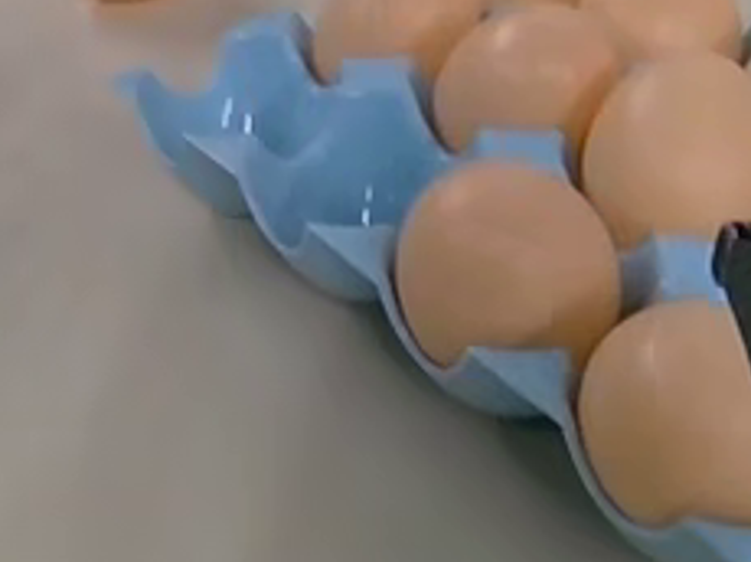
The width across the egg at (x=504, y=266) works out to 4.4cm.
